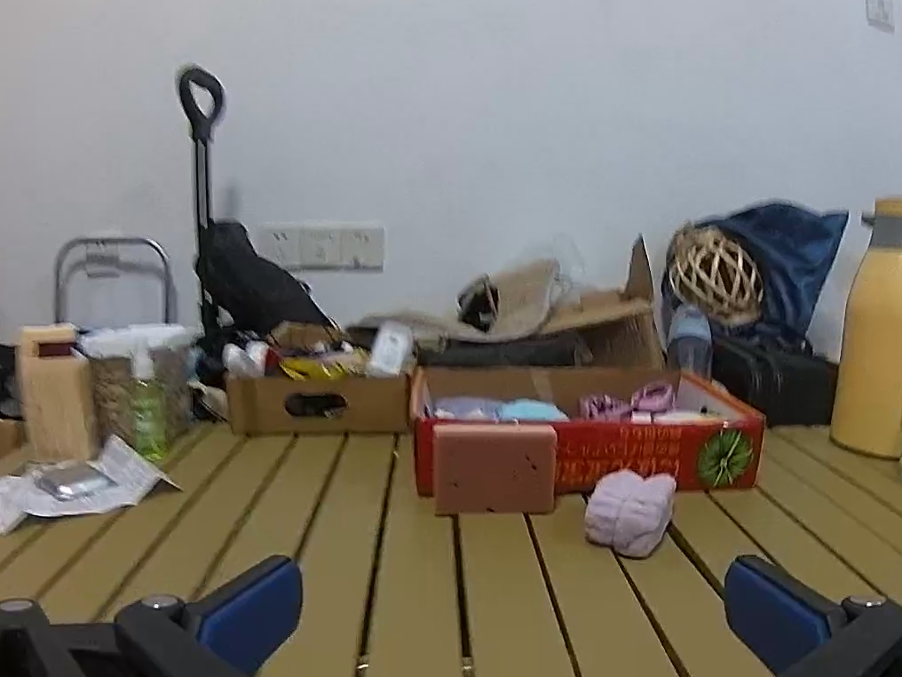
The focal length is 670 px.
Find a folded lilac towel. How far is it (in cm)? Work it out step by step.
Location: (632, 513)
Endpoints: (585, 508), (671, 518)
Apparent span = sqrt((671 - 585)^2 + (518 - 508)^2) = 87 px
True span ≈ 6.5 cm
Distance = focal length * true span / apparent span = 670 * 6.5 / 87 = 50.1 cm
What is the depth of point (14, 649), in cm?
7.2
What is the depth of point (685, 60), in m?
1.238
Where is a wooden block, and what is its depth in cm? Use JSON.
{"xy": [55, 393], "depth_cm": 56.0}
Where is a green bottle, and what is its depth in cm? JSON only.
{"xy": [148, 410], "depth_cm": 61.5}
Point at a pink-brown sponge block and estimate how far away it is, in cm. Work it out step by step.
Location: (494, 468)
Endpoints: (432, 468), (556, 471)
Apparent span = sqrt((556 - 432)^2 + (471 - 468)^2) = 124 px
True span ≈ 9.9 cm
Distance = focal length * true span / apparent span = 670 * 9.9 / 124 = 53.5 cm
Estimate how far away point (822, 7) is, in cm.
123.1
